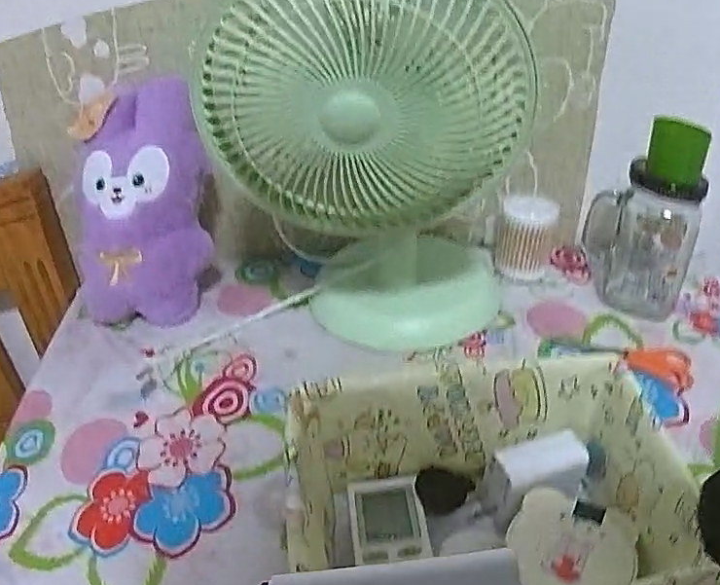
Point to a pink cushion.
I can't tell, because I don't see any pink cushion.

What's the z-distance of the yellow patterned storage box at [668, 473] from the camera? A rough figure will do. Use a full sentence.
In this image, the depth of the yellow patterned storage box at [668, 473] is roughly 263 mm.

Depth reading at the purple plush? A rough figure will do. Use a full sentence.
The photo places the purple plush at a depth of 501 mm.

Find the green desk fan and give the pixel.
[367, 132]

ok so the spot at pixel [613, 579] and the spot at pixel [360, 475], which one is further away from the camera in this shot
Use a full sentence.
When the spot at pixel [613, 579] and the spot at pixel [360, 475] are compared by camera distance, the farther is the spot at pixel [360, 475].

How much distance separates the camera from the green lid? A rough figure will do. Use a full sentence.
From the look of it, the green lid is 441 mm from the camera.

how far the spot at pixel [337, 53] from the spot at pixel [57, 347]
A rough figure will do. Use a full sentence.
In the real scene, the spot at pixel [337, 53] and the spot at pixel [57, 347] are separated by 393 mm, point to point.

